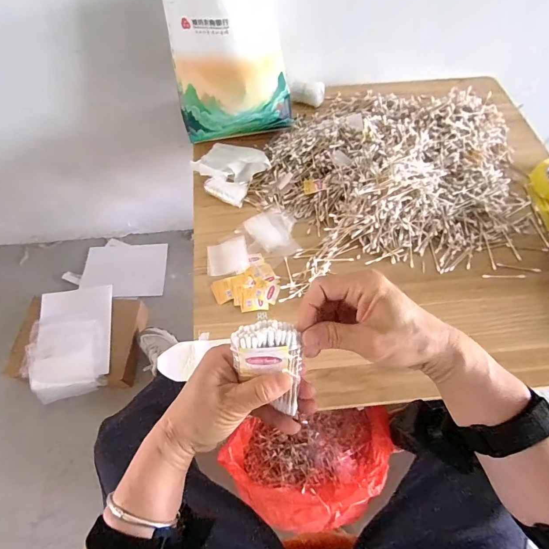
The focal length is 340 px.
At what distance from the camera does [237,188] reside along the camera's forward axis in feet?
2.384

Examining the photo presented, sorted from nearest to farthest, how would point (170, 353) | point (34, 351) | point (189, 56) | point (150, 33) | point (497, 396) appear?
1. point (497, 396)
2. point (170, 353)
3. point (189, 56)
4. point (150, 33)
5. point (34, 351)

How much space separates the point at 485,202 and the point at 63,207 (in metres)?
1.500

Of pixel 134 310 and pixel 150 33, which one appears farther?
pixel 134 310

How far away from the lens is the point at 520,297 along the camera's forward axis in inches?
25.11

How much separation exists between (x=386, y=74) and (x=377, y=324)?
3.431 ft

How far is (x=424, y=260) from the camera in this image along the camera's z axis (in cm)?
67.1

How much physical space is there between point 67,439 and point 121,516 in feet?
3.480

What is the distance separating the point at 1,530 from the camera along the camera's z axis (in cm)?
110.6

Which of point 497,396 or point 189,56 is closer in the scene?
point 497,396

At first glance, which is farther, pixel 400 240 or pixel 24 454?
pixel 24 454

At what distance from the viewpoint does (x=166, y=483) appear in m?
0.259

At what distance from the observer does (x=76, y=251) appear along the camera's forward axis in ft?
5.285

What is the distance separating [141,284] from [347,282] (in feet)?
4.020

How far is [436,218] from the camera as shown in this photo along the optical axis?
690 millimetres

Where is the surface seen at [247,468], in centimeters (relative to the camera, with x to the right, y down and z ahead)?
(-6.9, 49.9, 84.2)

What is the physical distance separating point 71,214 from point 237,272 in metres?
1.173

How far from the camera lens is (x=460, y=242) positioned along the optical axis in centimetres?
68.1

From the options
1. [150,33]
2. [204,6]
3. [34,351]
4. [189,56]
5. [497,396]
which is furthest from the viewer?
[34,351]

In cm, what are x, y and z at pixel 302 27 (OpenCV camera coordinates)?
(7.2, -64.8, 94.4)

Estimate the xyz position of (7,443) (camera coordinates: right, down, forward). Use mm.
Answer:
(-953, 605, 1128)

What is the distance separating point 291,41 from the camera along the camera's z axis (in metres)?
0.948

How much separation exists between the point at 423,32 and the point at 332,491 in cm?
121.1
